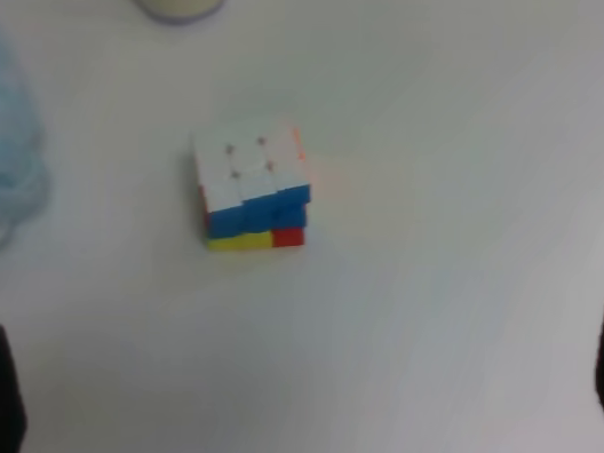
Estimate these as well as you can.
I'm curious how wide the cube is. Measure in millimeters. Answer in a sentence. -> The real width of the cube is roughly 61 millimetres.
Please tell me the depth of the pouf as seen from the camera. Measure in millimeters. Answer in a sentence. -> The depth of the pouf is 435 millimetres.
